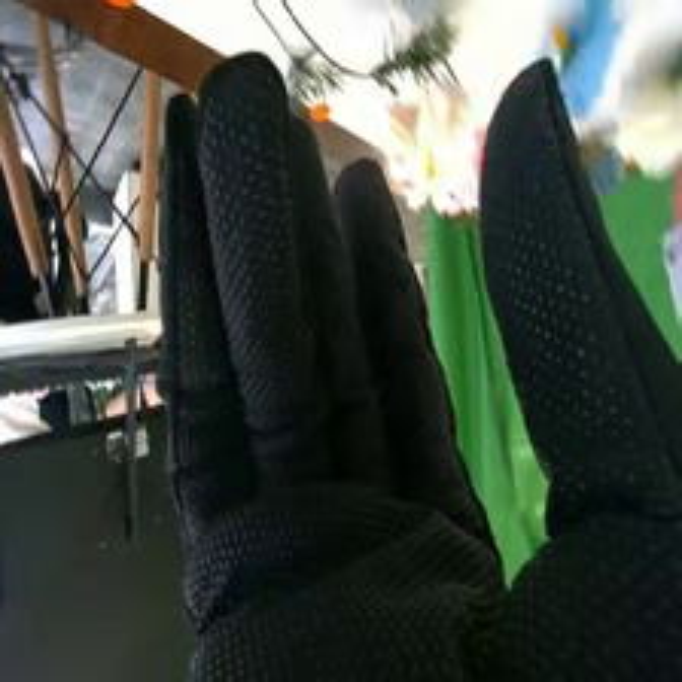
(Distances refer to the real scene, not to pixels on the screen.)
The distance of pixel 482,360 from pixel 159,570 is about 112.0 centimetres.
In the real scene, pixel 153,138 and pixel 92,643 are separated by 60.0 centimetres, point to point.
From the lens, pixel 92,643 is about 63.7 centimetres away.
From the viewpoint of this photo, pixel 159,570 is 73.1 centimetres away.
